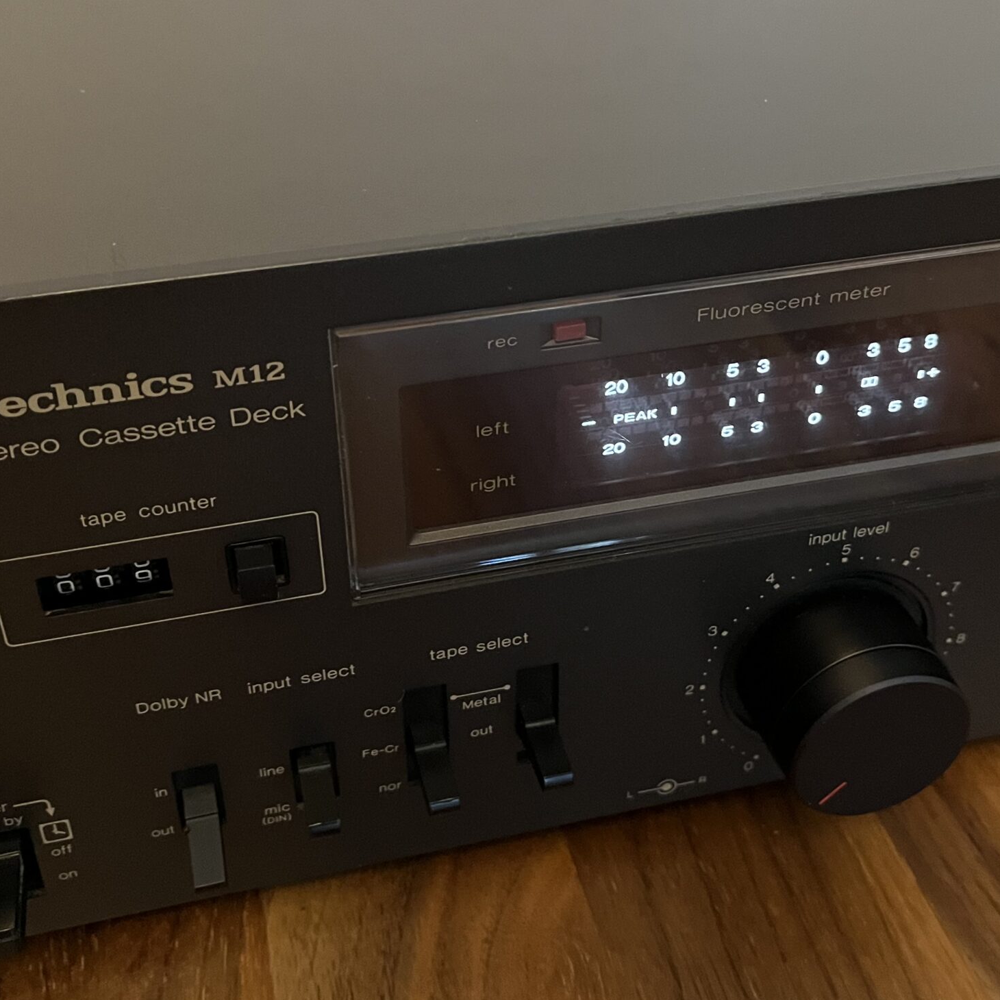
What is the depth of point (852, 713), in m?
0.20
